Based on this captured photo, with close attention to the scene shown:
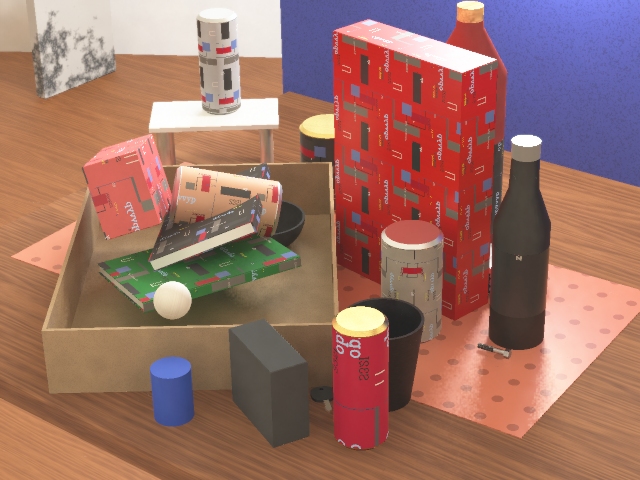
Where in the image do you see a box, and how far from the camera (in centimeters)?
(414, 152), 151.0 centimeters

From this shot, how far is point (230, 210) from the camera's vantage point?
1578mm

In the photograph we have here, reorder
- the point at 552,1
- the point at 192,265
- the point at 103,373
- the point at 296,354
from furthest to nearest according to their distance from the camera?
the point at 552,1
the point at 192,265
the point at 103,373
the point at 296,354

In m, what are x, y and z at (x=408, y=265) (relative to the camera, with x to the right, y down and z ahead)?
(0.093, 0.027, 1.462)

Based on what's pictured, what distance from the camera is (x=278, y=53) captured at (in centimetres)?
459.5

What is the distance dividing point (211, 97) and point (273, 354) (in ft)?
1.987

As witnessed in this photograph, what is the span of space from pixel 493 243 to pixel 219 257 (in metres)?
0.314

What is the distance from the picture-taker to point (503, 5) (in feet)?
6.168

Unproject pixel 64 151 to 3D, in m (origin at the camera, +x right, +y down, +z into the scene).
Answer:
(-0.723, -0.250, 3.947)

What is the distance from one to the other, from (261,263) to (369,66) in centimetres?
24.7

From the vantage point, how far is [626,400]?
55.51 inches

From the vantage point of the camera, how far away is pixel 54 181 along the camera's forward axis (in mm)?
3768

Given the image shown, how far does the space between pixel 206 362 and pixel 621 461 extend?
423 mm

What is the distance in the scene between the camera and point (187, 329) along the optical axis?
1406 millimetres

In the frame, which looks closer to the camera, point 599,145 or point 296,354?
point 296,354

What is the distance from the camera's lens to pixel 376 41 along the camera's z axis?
4.947ft

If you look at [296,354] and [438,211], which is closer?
[296,354]

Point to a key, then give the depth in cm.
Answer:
[323,396], 142.1 cm

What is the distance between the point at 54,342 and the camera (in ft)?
4.630
